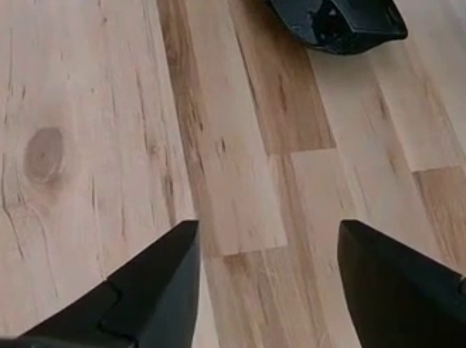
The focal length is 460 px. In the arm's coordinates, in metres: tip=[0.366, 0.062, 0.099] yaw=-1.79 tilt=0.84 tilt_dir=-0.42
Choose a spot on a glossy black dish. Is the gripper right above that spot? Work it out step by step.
Glossy black dish: pixel (329, 0)
Spot straight below the gripper: (203, 306)
Error right in the image ≈ 0.070 m
Error up in the image ≈ 0.182 m
Image right, in the arm's axes = (cos(yaw), sin(yaw)) = (cos(-1.79), sin(-1.79)) = (-0.217, -0.976)
Image up, in the arm's axes = (-sin(yaw), cos(yaw)) = (0.976, -0.217)
Move = error right × image right + error up × image up = 0.070 × (-0.217, -0.976) + 0.182 × (0.976, -0.217) = (0.162, -0.108) m
Goal = tip + move = (0.366, 0.062) + (0.162, -0.108) = (0.528, -0.046) m
Length of the move = √(0.162² + (-0.108)²) = 0.195 m
Lined up (within 0.02 m)? 0.195 ≥ 0.02, so no
